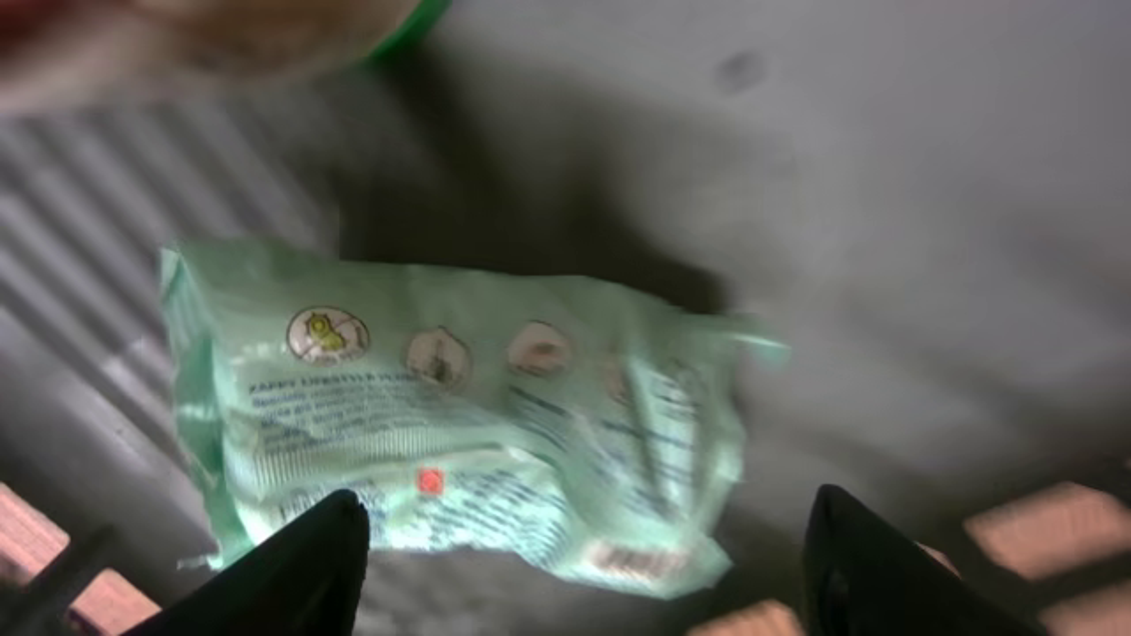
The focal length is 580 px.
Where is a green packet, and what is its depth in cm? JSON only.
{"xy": [492, 398], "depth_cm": 11.3}
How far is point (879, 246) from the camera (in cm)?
12.3
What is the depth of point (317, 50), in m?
0.107
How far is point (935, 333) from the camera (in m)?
0.131
